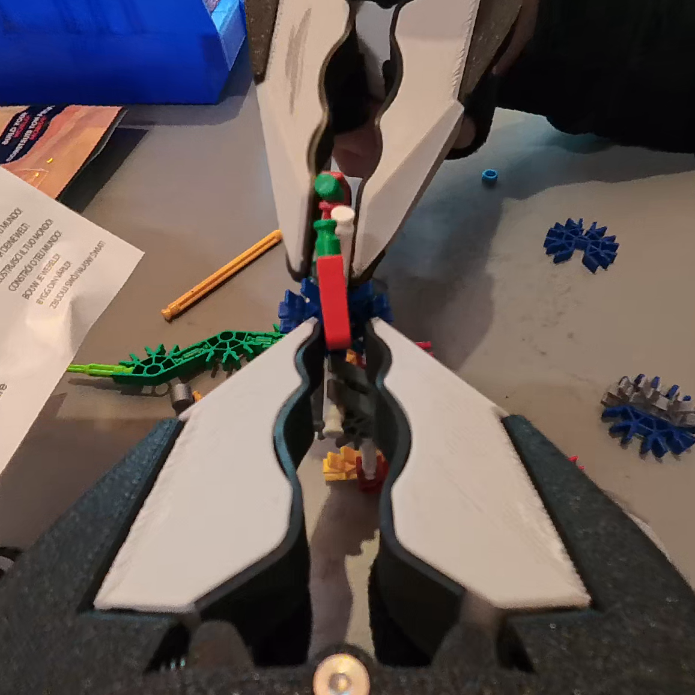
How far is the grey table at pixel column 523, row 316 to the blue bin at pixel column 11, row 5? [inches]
15.3 inches
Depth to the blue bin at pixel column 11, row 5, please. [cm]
33.9 centimetres
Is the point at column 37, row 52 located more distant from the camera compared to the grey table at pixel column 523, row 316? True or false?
true
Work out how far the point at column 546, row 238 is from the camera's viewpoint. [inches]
11.1 inches
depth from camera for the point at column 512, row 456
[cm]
8.4 centimetres
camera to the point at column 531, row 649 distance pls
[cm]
5.6 centimetres
